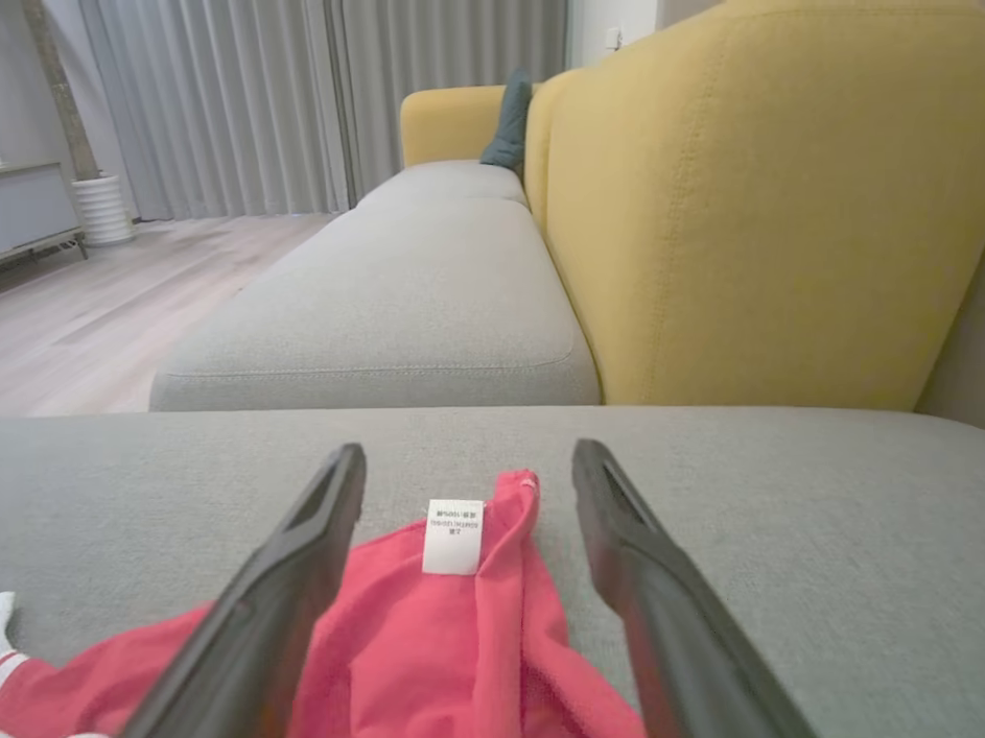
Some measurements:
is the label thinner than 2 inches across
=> Yes.
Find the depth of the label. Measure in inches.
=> 9.1 inches or so.
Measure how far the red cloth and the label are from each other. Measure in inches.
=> Approximately 1.9 inches.
